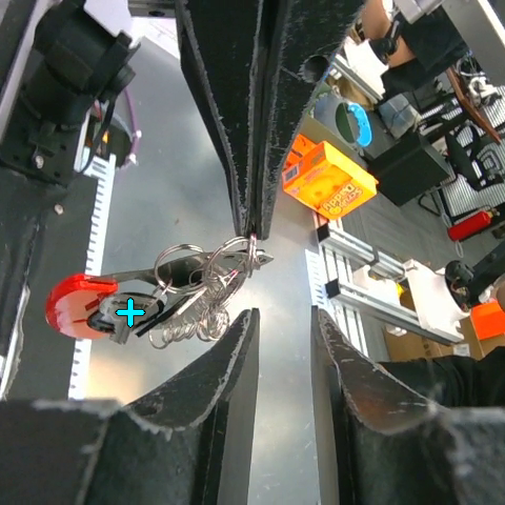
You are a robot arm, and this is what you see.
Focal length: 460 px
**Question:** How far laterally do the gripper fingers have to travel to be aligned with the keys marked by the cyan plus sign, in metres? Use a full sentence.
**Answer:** In the left-right direction, the keys marked by the cyan plus sign is displaced from the claw by 0.066 metres to the left.

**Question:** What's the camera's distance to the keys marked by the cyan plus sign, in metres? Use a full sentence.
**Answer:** The estimated depth of the keys marked by the cyan plus sign from the camera is 0.196 metres.

